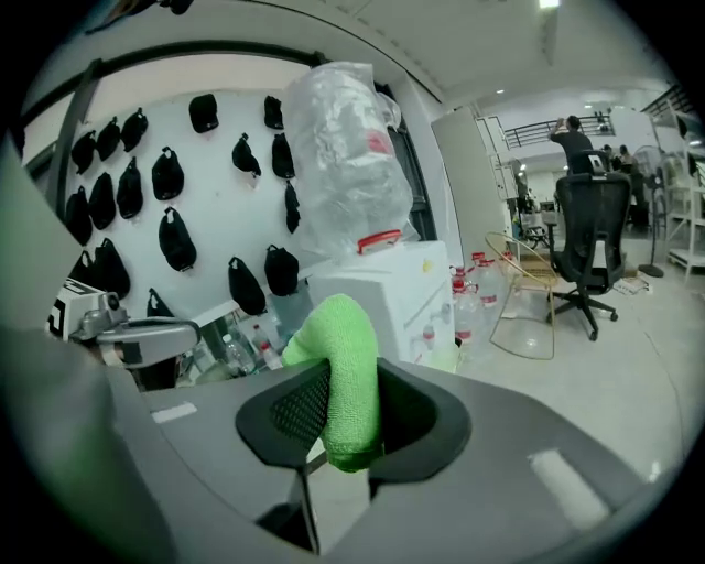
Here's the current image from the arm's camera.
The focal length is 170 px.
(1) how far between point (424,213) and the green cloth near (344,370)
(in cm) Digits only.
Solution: 191.0
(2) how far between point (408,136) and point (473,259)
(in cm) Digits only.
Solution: 144.7
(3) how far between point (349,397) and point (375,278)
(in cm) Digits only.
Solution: 19.3
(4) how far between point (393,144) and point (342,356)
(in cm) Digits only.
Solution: 183.1
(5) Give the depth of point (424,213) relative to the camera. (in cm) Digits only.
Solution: 165.8
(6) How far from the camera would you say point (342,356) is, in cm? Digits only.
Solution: 9.3
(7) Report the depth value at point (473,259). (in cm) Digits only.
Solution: 125.3
